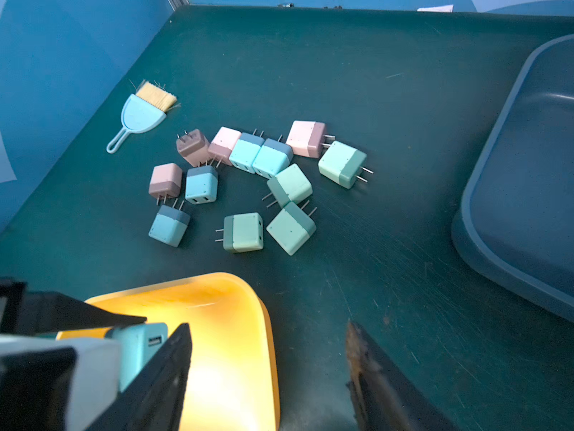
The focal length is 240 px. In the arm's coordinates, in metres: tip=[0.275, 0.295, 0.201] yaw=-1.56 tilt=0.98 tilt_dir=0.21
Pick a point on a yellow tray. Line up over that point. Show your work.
Yellow tray: at (231, 397)
Spot straight below the gripper: (315, 343)
Gap right in the image ≈ -0.091 m
Gap up in the image ≈ -0.048 m
Image right, in the arm's axes = (cos(yaw), sin(yaw)) = (cos(-1.56), sin(-1.56)) = (0.011, -1.000)
Image up, in the arm's axes = (-sin(yaw), cos(yaw)) = (1.000, 0.011)
Move = gap right · image right + gap up · image up = -0.091 · (0.011, -1.000) + (-0.048) · (1.000, 0.011) = (-0.049, 0.090) m
Goal = tip + move = (0.275, 0.295) + (-0.049, 0.090) = (0.226, 0.385) m
Length of the move = √((-0.049)² + 0.090²) = 0.102 m
Lined up before moving (within 0.02 m)? 0.102 ≥ 0.02, so no
